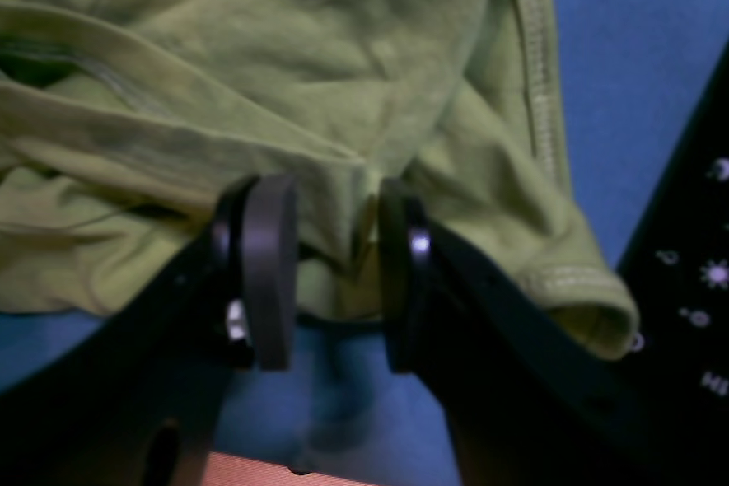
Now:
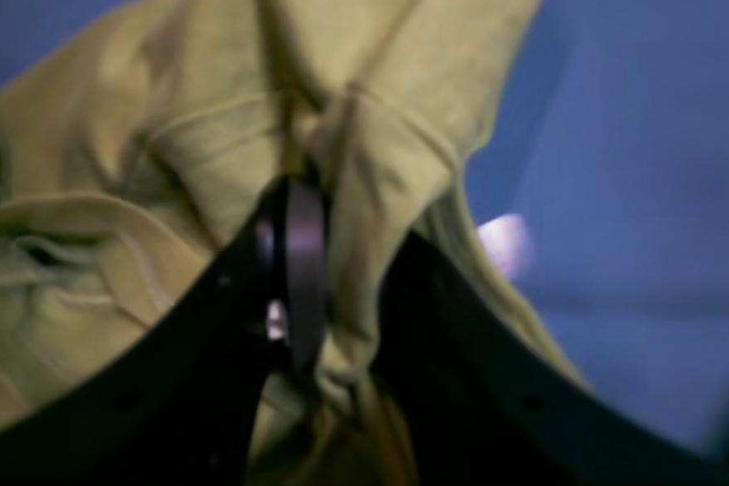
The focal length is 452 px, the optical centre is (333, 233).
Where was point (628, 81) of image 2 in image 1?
out of view
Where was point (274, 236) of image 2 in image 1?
on the gripper
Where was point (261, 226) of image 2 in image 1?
on the gripper
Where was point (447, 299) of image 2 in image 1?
on the gripper
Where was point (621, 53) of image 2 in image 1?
out of view
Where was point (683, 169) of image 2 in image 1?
out of view
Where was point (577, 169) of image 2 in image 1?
out of view
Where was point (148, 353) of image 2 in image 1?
on the gripper
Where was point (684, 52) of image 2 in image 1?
out of view
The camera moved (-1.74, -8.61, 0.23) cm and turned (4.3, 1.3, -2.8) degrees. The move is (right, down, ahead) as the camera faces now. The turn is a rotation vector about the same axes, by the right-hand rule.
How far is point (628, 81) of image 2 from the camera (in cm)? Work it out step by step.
Match in image 1: out of view, so can't triangulate
Depth: about 12.6 cm
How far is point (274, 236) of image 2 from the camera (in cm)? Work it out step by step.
Match in image 1: it moves with the camera, so can't triangulate
Depth: about 8.9 cm
